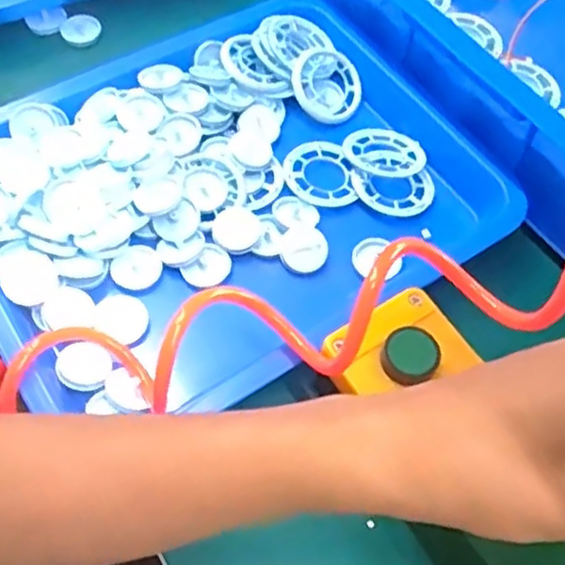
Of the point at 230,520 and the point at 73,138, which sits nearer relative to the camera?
the point at 230,520

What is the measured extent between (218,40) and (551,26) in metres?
0.344

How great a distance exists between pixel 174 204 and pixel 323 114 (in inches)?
5.57

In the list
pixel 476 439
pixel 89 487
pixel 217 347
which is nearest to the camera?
pixel 476 439

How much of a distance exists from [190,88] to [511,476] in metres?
0.355

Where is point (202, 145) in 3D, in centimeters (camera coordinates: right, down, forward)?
(-5.4, -9.4, 47.5)

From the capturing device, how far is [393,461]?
0.836 ft

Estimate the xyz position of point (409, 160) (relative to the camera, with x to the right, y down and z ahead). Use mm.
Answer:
(89, -86, 493)

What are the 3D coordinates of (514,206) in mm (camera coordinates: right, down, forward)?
(151, -49, 456)

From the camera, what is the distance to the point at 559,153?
17.62 inches

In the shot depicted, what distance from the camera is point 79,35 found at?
55.4 centimetres

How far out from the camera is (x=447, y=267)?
341 millimetres

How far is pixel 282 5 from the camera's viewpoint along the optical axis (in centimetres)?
53.8

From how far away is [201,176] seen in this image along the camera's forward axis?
465 mm

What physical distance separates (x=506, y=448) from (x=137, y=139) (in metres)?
0.321

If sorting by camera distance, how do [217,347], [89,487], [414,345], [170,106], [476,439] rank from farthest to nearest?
[170,106], [217,347], [414,345], [89,487], [476,439]

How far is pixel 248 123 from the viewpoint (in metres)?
0.498

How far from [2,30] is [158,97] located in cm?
16.3

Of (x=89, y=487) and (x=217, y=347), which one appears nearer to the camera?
(x=89, y=487)

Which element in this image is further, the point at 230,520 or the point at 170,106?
the point at 170,106

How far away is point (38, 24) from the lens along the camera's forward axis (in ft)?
1.824

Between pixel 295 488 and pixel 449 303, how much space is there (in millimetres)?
187

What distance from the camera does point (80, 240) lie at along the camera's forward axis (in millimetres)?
429
